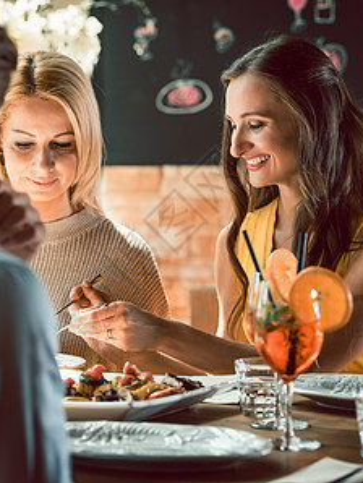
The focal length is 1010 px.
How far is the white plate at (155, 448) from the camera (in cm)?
130.7
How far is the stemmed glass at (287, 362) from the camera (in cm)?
142.8
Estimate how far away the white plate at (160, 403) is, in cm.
147.9
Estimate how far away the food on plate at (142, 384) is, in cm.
162.2
